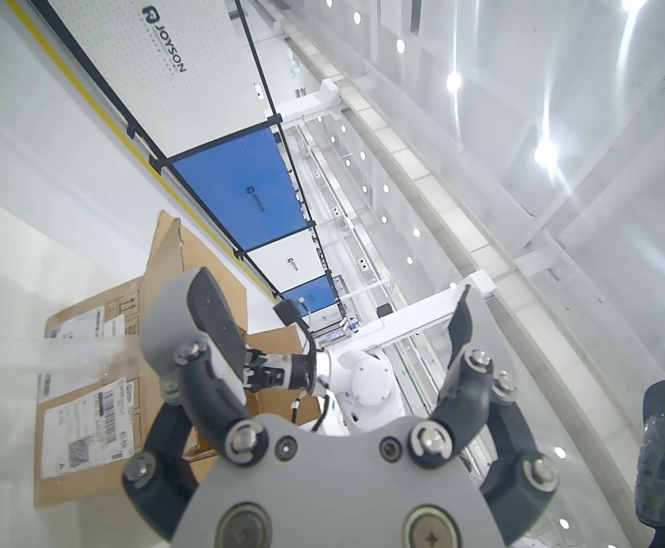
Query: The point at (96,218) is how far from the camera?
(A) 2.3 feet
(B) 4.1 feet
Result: (B) 4.1 feet
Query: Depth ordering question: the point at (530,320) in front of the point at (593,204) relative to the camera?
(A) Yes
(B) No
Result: (B) No
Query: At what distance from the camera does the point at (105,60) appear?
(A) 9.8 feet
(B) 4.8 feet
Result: (B) 4.8 feet
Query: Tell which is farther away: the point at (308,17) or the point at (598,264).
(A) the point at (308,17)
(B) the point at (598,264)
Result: (A) the point at (308,17)
